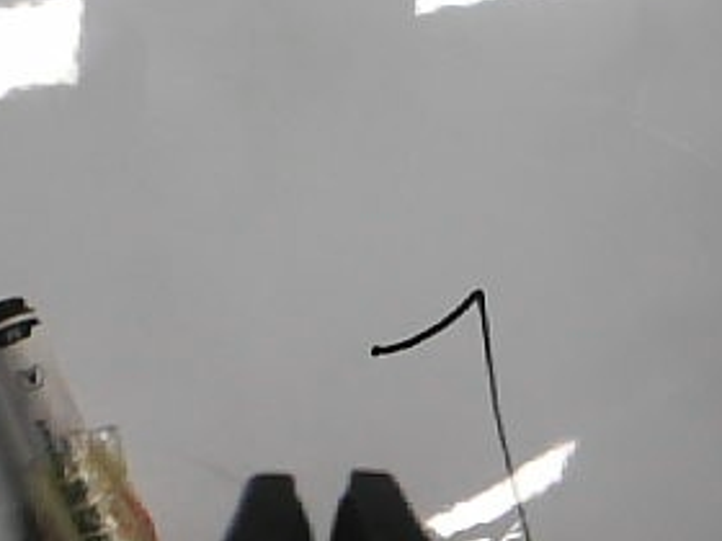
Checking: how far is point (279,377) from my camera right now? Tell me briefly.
Maybe 395 mm.

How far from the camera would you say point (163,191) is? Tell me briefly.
The camera is 397 mm from point (163,191).

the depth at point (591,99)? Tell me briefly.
The depth is 520 mm.

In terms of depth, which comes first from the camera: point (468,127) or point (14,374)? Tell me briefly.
Point (14,374), it seems.

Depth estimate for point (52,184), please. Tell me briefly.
Looks like 377 mm.

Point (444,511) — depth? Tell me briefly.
The depth is 410 mm.

